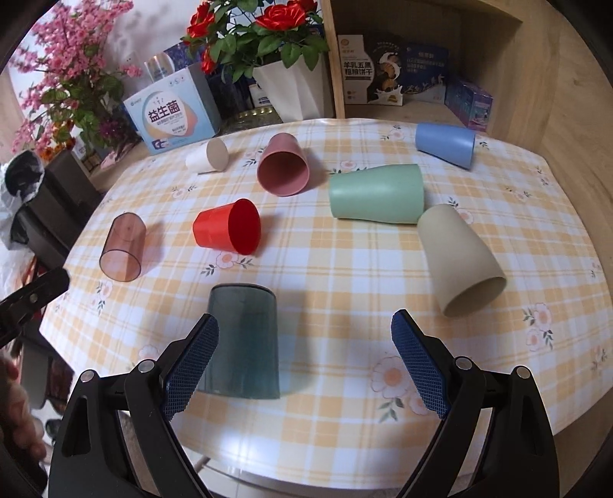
Operator: With the gripper opened to 1 inch, will the red cup at 227,226 fit between the fingers?
Robot: No
Operator: the depth at the red cup at 227,226?
Robot: 9.3 inches
